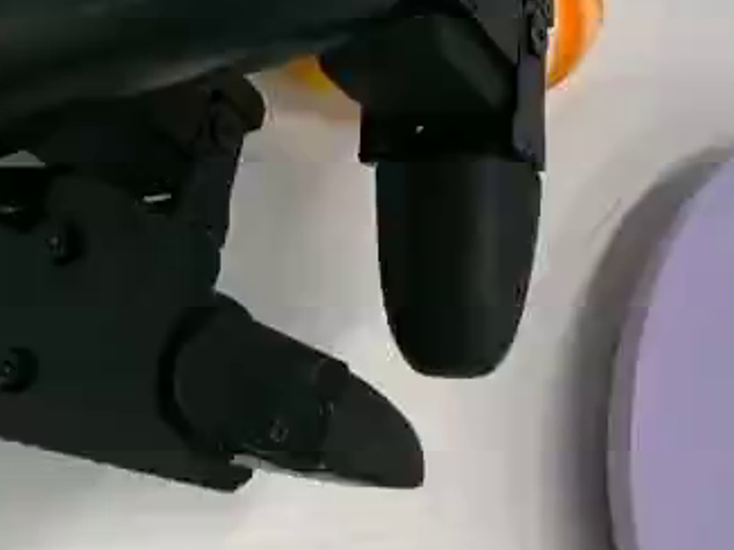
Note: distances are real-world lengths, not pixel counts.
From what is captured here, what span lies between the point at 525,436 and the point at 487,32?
127 mm

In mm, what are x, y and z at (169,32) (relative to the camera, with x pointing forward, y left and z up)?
(68, 15, 19)

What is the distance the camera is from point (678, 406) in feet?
0.790

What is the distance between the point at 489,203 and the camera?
0.425 feet

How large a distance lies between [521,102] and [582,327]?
0.385 feet

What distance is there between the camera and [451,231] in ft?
0.429

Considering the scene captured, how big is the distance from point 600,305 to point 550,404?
32 millimetres

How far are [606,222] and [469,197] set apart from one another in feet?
0.408

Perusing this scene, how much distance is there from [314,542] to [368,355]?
0.042 m

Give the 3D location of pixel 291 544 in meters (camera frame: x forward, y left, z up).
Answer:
(0.191, 0.016, -0.057)

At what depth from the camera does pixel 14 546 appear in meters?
0.167

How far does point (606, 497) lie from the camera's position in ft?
0.754

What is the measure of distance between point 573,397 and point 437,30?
0.138 m

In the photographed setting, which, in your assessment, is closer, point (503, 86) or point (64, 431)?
point (64, 431)

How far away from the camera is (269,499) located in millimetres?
190

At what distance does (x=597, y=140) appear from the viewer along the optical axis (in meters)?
0.244

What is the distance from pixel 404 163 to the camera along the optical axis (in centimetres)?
13.4

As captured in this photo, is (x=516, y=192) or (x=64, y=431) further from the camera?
(x=516, y=192)

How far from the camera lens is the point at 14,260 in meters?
0.082

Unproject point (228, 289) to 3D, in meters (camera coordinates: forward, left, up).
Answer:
(0.191, 0.029, -0.003)
